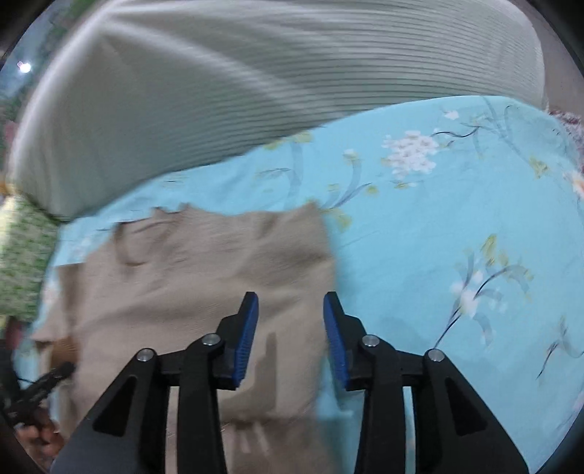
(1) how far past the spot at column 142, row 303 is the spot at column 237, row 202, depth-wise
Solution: The spot at column 237, row 202 sits 70 mm further back.
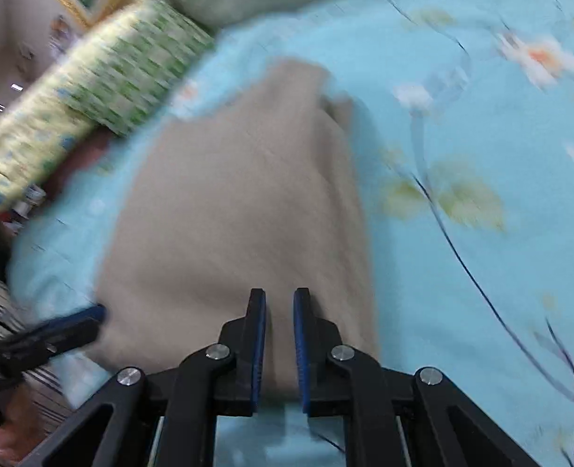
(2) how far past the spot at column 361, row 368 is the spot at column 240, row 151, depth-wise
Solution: The spot at column 240, row 151 sits 108 mm further back.
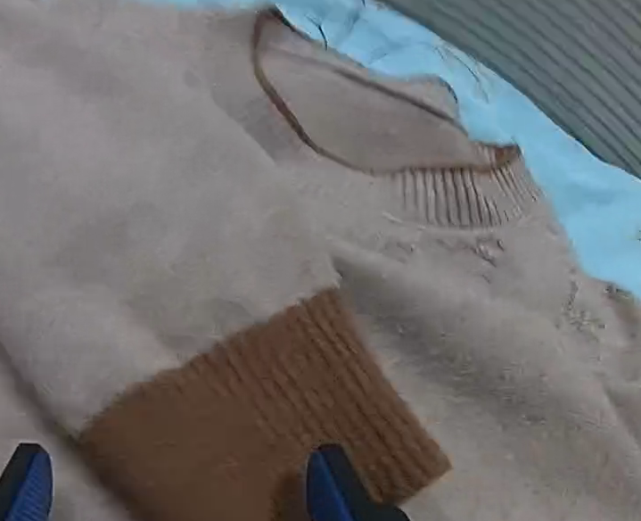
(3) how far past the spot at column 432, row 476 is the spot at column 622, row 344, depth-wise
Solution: The spot at column 622, row 344 sits 74 mm further back.
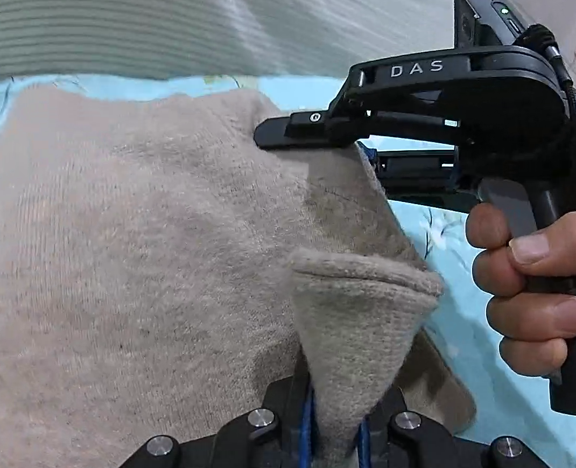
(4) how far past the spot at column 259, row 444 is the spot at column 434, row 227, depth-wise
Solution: The spot at column 434, row 227 sits 210 mm further back.
